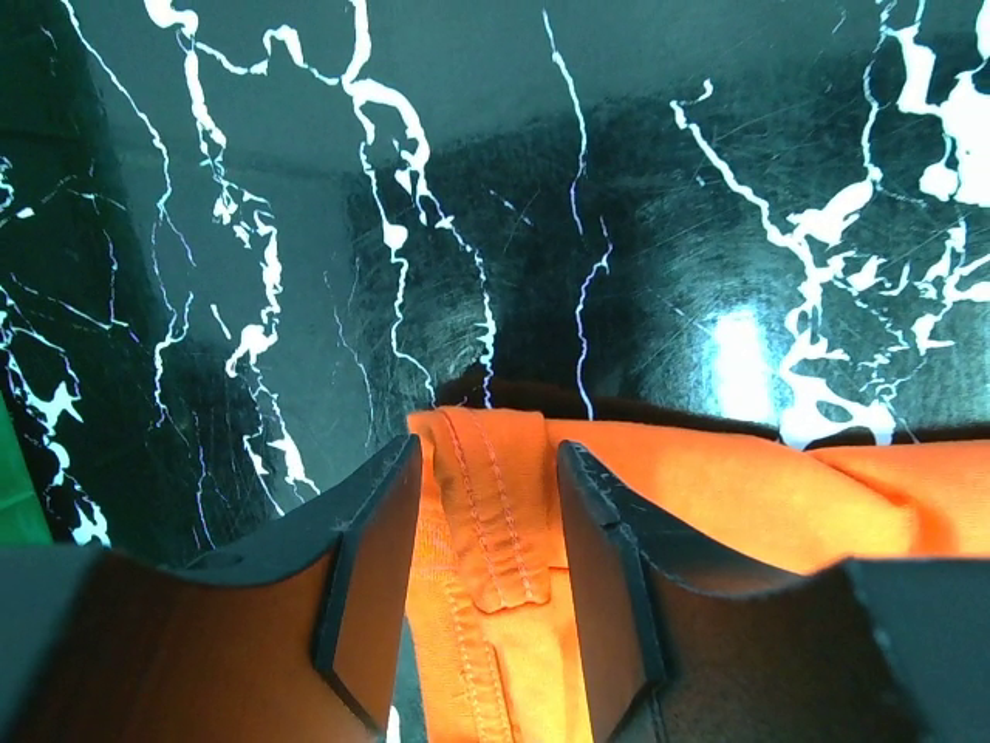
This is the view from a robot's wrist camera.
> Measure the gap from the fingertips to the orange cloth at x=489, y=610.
4.3 centimetres.
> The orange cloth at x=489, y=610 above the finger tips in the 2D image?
No.
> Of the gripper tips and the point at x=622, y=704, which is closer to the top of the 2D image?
The gripper tips.
